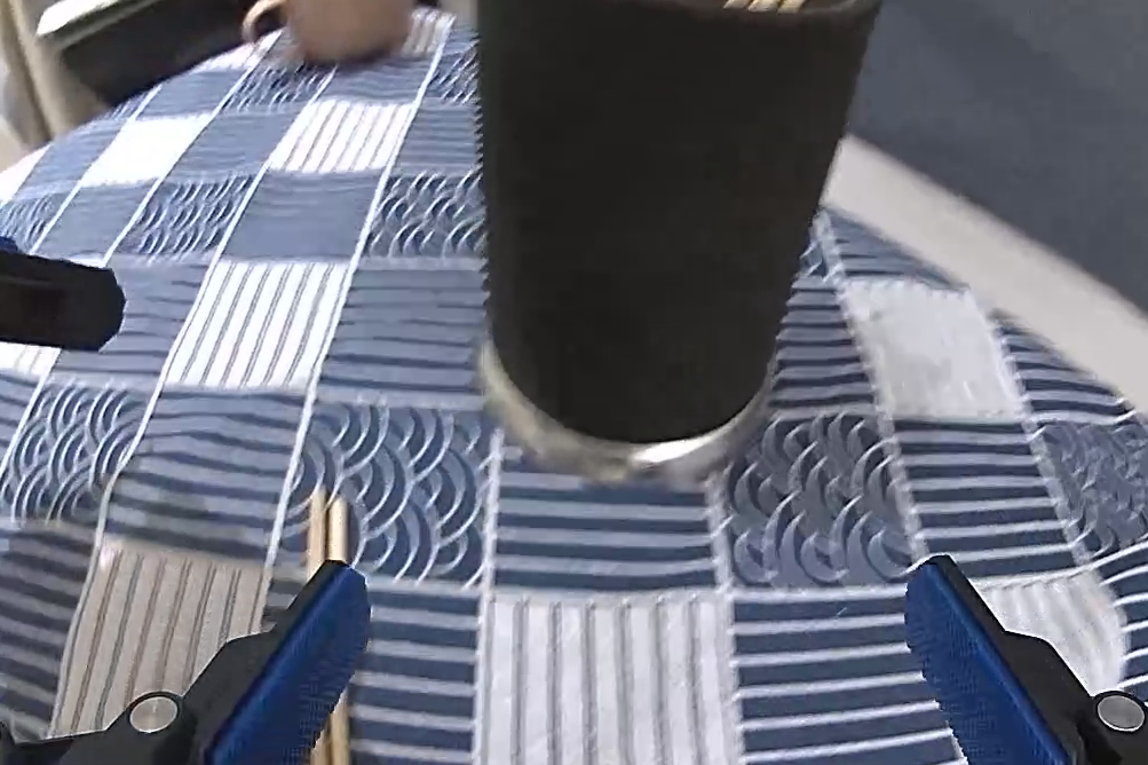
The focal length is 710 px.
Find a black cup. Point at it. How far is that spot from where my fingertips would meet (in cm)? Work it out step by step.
Where the fingertips would meet: at (633, 568), depth ≈ 12.9 cm
Black cup: at (658, 141), depth ≈ 15.0 cm
Ahead = object depth − fingertip depth = 15.0 − 12.9 = 2.1 cm
Right of the fingertips ≈ 0.6 cm
Down from the fingertips ≈ -8.8 cm
Distance = √(ahead² + right² + down²) = √(2.1² + 0.6² + (-8.8)²) = 9.1 cm
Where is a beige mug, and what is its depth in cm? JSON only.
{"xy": [346, 1], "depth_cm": 38.7}
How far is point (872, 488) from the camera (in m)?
0.246
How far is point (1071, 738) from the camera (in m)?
0.063
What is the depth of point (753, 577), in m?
0.220
